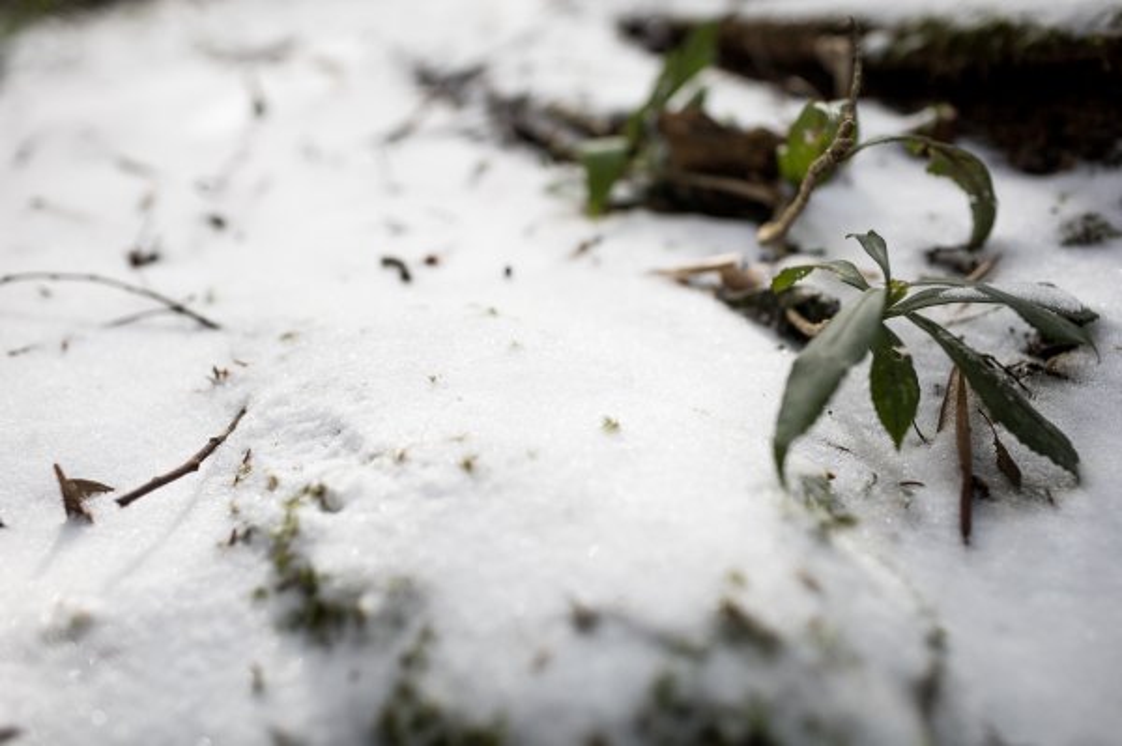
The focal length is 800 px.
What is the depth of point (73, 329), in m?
0.36
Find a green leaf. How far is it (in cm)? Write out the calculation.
Location: (1018, 300)
Opposite edges: (894, 305), (1093, 320)
Apparent span = sqrt((1093 - 894)**2 + (320 - 305)**2) = 200 px
Real span ~ 6.9 cm
Distance = focal length * real span / apparent span = 800 * 6.9 / 200 = 27.6 cm
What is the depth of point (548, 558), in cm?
22.7
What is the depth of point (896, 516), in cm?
25.6
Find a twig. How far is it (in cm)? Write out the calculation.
Location: (823, 159)
Opposite edges: (778, 242), (855, 21)
Apparent span = sqrt((855 - 778)**2 + (242 - 21)**2) = 234 px
Real span ~ 9.7 cm
Distance = focal length * real span / apparent span = 800 * 9.7 / 234 = 33.2 cm
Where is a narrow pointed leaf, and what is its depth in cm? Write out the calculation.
Location: (978, 296)
Opposite edges: (894, 305), (1098, 316)
Apparent span = sqrt((1098 - 894)**2 + (316 - 305)**2) = 204 px
Real span ~ 7.6 cm
Distance = focal length * real span / apparent span = 800 * 7.6 / 204 = 29.8 cm
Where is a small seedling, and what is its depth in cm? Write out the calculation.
Location: (900, 365)
Opposite edges: (806, 346), (1091, 343)
Apparent span = sqrt((1091 - 806)**2 + (346 - 343)**2) = 285 px
Real span ~ 9.3 cm
Distance = focal length * real span / apparent span = 800 * 9.3 / 285 = 26.1 cm
